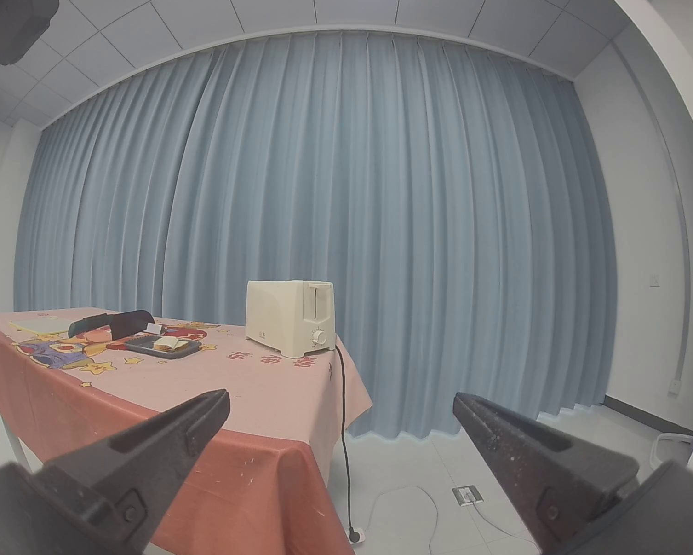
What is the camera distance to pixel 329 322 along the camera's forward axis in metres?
0.54

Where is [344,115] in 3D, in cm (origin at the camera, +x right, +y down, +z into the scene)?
(-0.9, -101.3, 132.6)

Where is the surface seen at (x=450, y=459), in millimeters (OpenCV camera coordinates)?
(570, 989, 1049)

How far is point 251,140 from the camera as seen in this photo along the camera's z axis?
1.33m

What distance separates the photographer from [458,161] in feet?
4.25

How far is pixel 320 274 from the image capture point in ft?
4.16

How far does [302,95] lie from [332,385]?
1710 millimetres

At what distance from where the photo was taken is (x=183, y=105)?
1335 millimetres

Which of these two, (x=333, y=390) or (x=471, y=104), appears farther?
(x=471, y=104)

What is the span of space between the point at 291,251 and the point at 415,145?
0.97m

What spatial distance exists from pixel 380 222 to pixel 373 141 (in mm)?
494

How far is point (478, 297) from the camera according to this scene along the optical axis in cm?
127.8

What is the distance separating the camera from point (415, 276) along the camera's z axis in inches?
50.85

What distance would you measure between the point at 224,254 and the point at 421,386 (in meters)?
1.35

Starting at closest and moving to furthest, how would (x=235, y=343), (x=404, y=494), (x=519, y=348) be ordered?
(x=235, y=343)
(x=404, y=494)
(x=519, y=348)

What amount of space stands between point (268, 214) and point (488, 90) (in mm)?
1779

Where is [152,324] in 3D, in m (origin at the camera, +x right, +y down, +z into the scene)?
(-0.535, 0.130, 0.545)

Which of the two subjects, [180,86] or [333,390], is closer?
[333,390]

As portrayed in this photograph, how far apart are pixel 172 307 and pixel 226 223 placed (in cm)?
61.8

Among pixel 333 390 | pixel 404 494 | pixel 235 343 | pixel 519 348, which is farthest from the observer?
pixel 519 348

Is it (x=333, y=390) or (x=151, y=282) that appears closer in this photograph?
(x=333, y=390)

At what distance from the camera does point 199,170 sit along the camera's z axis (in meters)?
1.34

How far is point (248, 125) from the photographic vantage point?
1327 mm
